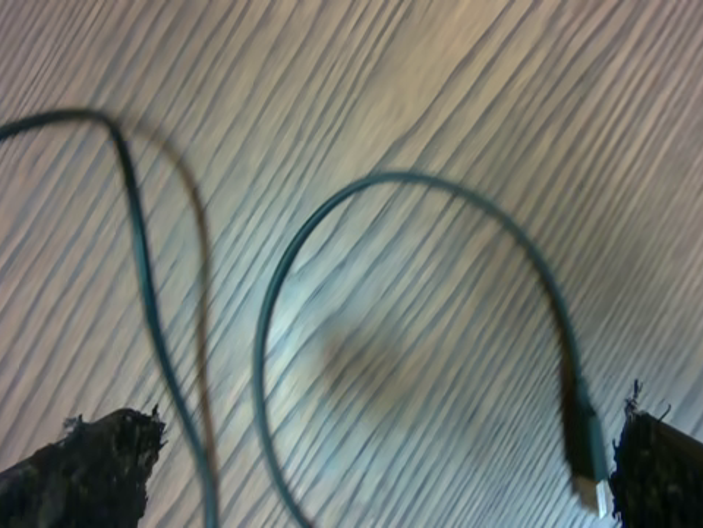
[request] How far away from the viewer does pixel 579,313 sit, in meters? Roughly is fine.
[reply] about 0.18 m
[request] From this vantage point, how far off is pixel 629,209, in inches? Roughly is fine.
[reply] about 7 in
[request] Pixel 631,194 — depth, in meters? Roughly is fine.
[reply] about 0.18 m
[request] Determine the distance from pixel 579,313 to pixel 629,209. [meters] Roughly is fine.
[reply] about 0.05 m
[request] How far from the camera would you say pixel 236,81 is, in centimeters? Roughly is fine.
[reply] about 21 cm
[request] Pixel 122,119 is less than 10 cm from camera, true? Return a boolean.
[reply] false
